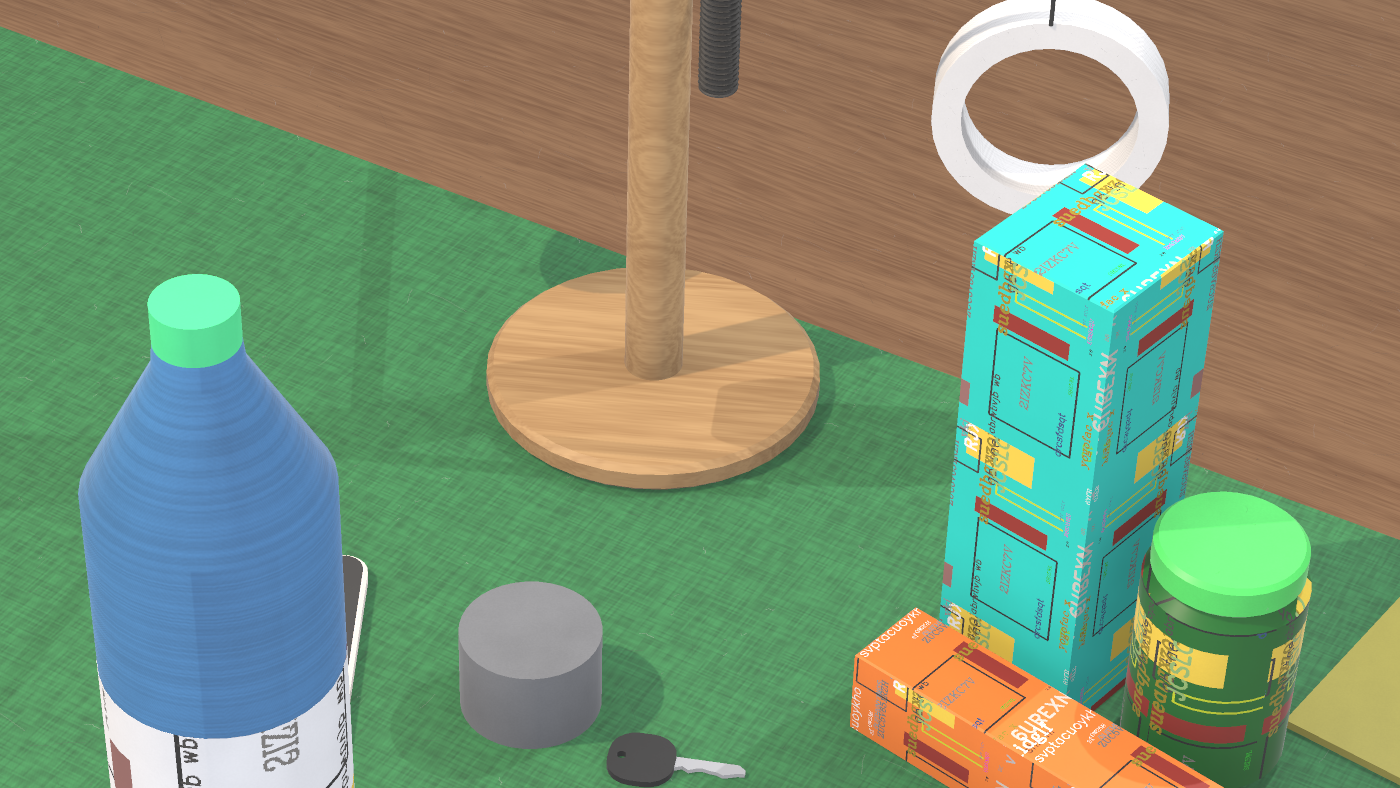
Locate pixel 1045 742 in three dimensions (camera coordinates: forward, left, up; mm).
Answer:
(1382, -136, -137)

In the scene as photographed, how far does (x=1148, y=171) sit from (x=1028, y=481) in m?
0.20

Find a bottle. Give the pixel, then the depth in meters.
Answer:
(215, 568), 1.163 meters

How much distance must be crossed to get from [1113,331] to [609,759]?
280 mm

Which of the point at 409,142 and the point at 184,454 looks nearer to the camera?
the point at 184,454

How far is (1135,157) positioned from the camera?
151.1 cm

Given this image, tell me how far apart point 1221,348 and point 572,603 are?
1.36 m

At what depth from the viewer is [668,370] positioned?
159.7 centimetres

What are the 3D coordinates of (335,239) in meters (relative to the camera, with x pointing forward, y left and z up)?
(1.699, 0.176, 0.075)

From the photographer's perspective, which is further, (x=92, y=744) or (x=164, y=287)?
(x=92, y=744)

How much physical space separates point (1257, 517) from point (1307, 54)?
5.644ft

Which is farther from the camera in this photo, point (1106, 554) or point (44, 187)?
point (44, 187)

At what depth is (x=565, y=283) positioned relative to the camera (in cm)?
165.3

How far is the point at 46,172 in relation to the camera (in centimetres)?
173.6

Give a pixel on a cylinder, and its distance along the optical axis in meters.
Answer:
(530, 665), 1.413 meters

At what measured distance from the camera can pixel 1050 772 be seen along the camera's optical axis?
4.496 ft

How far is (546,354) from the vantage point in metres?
1.61

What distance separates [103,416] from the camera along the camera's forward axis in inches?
62.59

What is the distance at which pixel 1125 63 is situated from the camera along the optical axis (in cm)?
148.2
